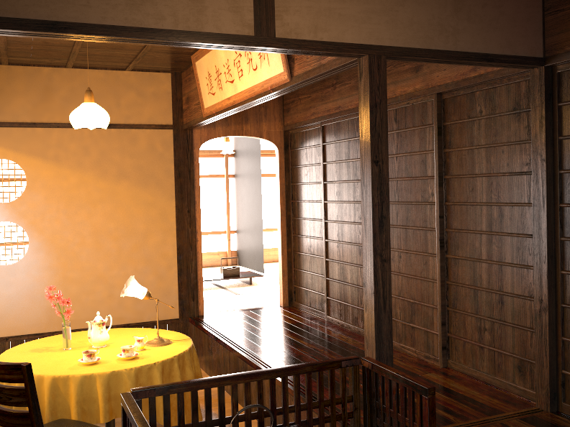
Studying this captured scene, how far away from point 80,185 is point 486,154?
13.2ft

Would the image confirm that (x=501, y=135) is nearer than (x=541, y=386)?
No

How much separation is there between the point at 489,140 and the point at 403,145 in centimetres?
96

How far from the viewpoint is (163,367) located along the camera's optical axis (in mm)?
4134

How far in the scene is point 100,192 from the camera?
254 inches

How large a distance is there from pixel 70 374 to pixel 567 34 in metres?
3.48

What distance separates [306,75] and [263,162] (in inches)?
490

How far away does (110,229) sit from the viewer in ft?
21.3

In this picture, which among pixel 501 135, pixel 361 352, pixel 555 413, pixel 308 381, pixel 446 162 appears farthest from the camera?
pixel 361 352

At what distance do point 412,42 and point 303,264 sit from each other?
404cm

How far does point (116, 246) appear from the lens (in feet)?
21.4

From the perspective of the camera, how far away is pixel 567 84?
140 inches

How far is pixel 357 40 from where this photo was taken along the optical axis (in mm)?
3158

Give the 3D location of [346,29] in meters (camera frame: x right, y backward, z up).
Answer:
(0.30, -3.13, 0.91)

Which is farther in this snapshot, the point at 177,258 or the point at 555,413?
the point at 177,258

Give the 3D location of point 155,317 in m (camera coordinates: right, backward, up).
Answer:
(-1.36, -6.70, -1.09)

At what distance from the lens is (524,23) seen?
356 centimetres

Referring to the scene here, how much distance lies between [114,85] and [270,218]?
1004 centimetres

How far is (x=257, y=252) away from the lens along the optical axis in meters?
10.5

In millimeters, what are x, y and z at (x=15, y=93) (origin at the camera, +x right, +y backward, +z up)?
(-2580, -6135, 1148)

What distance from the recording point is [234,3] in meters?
2.91

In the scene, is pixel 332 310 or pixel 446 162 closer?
pixel 446 162

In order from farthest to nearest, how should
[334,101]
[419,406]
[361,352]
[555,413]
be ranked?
[334,101]
[361,352]
[555,413]
[419,406]
